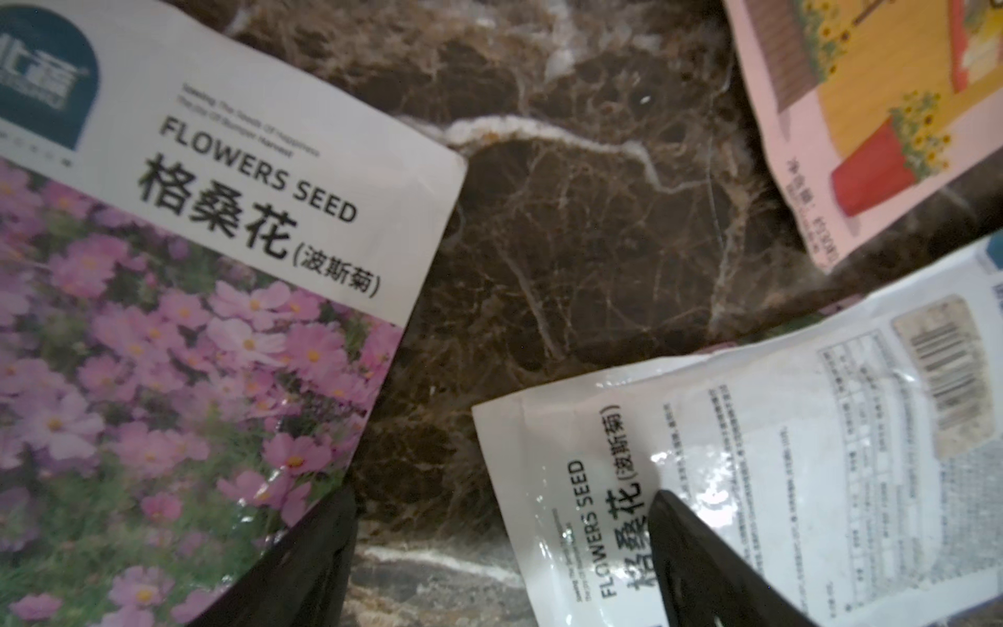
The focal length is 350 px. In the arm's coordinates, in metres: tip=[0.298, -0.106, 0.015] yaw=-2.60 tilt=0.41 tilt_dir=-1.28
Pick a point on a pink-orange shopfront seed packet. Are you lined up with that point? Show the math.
Pink-orange shopfront seed packet: pixel (875, 79)
Going straight down, the gripper lands at: (496, 512)
Error right in the image ≈ 0.103 m
Error up in the image ≈ 0.109 m
Image right, in the arm's axes = (cos(yaw), sin(yaw)) = (cos(-2.60), sin(-2.60)) = (-0.857, -0.516)
Image up, in the arm's axes = (-sin(yaw), cos(yaw)) = (0.516, -0.857)
Move = error right · image right + error up · image up = 0.103 · (-0.857, -0.516) + 0.109 · (0.516, -0.857) = (-0.032, -0.147) m
Target = tip + move = (0.298, -0.106) + (-0.032, -0.147) = (0.266, -0.253) m
Distance to move = √((-0.032)² + (-0.147)²) = 0.150 m
Lined up (within 0.02 m)? 0.150 ≥ 0.02, so no
